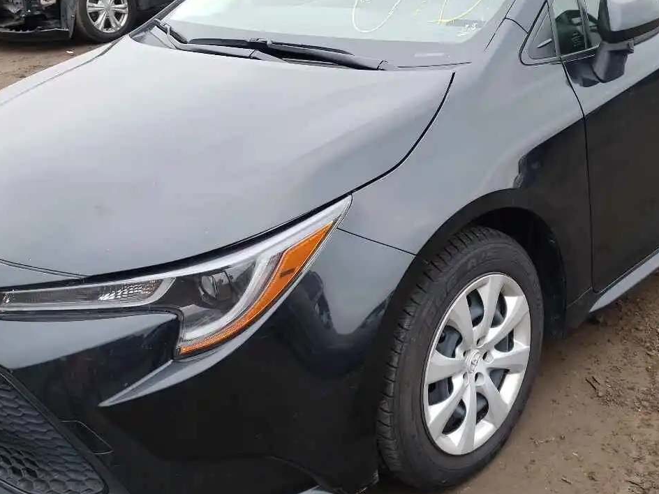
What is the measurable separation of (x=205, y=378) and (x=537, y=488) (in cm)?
116

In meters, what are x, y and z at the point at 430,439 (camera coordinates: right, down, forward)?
(0.28, 0.54, 2.41)

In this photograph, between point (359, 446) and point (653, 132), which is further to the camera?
point (653, 132)

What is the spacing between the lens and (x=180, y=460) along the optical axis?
2.05m

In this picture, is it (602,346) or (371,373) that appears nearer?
(371,373)

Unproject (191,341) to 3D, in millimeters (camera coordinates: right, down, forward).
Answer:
(-312, 215, 1999)

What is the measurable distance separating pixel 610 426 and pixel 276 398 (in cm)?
132

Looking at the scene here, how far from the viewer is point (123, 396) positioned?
6.52 ft

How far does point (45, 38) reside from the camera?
9.69 metres

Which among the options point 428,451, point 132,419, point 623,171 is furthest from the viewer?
point 623,171

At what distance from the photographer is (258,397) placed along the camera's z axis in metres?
2.05

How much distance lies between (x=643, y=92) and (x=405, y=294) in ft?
4.26

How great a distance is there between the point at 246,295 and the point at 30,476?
2.53ft

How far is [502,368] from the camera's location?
260 cm

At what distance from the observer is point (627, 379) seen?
307 centimetres

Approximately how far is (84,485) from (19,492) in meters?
0.20

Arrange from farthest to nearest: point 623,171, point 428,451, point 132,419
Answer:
point 623,171 → point 428,451 → point 132,419

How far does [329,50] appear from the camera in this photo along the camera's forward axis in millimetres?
2754

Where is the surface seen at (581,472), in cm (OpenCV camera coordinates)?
(78, 70, 263)

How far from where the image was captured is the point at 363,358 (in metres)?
2.14

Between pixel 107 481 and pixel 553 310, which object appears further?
pixel 553 310

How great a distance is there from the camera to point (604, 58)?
2767 mm

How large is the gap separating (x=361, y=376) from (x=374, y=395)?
9 cm
